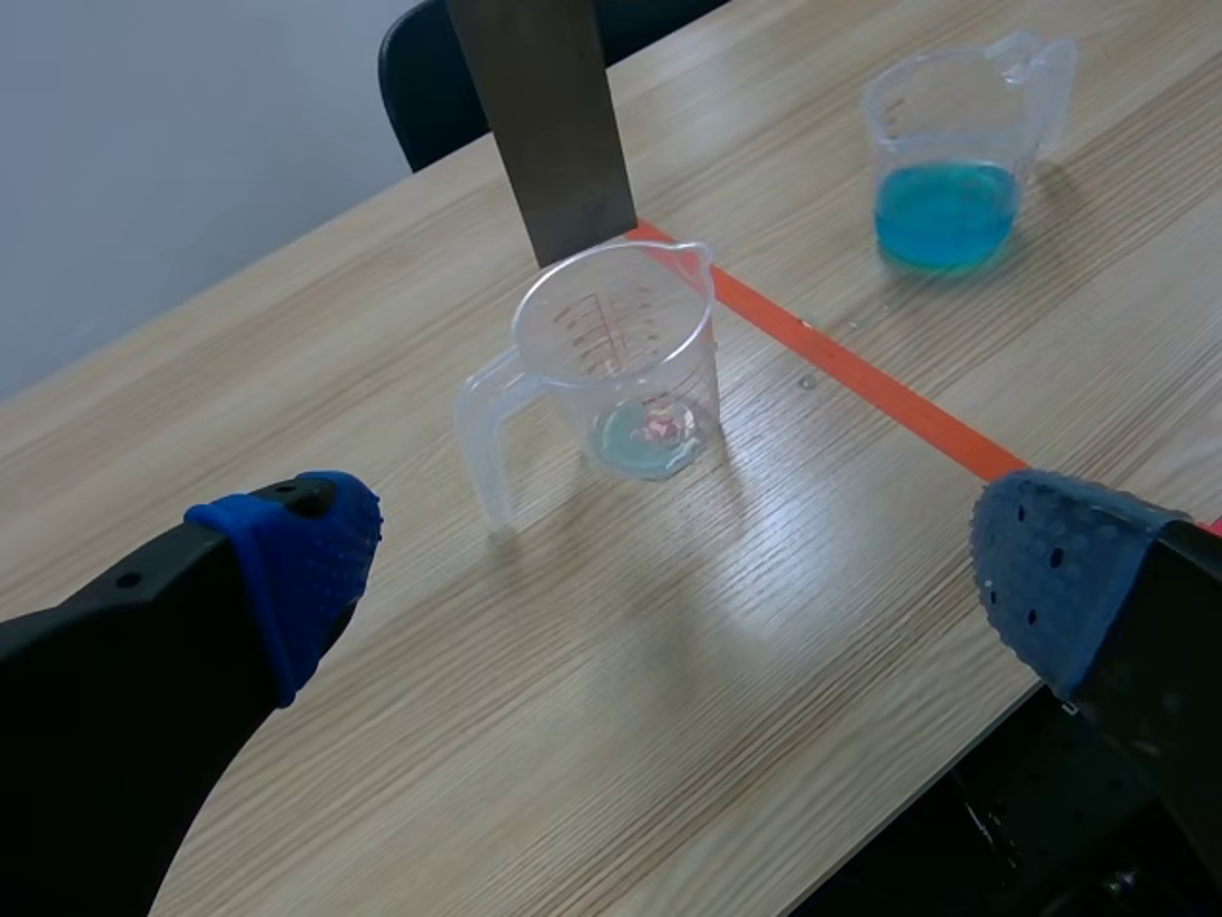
Tell which is farther away: the thin metal sheet @ (531, 52) or the blue liquid @ (944, 214). Answer: the blue liquid
Planning a pinch grasp on the blue liquid @ (944, 214): how wide is it? Answer: 2.8 in
